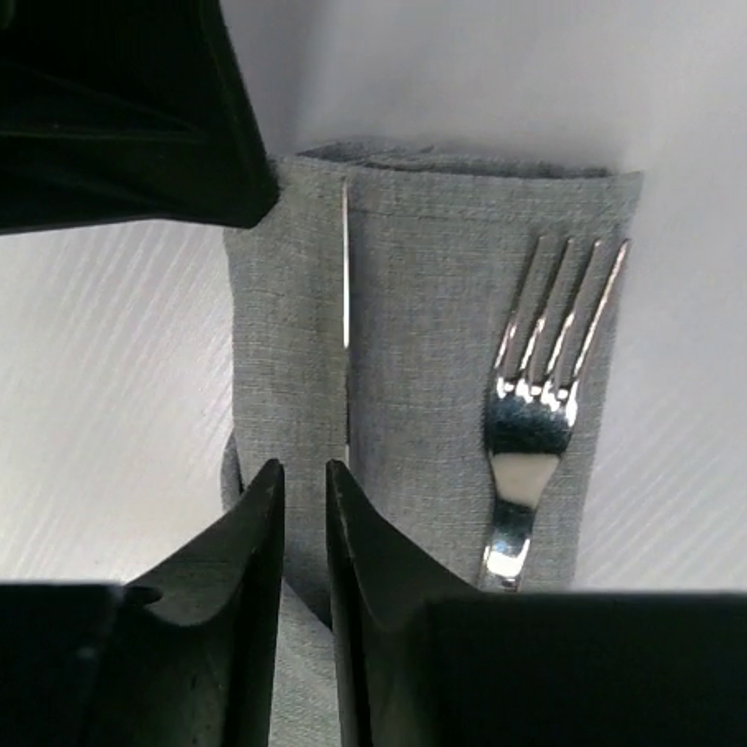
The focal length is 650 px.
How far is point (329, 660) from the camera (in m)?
0.186
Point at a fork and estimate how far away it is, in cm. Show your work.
Position in the image: (532, 402)
Endpoints: (480, 565), (577, 256)
Size in the image = √((577 − 480)² + (565 − 256)²) = 324 px
Real size ≈ 8.7 cm
Distance = focal length × real size / size in the image = 650 × 8.7 / 324 = 17.5 cm
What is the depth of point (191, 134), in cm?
12.1
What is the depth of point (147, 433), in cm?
19.6
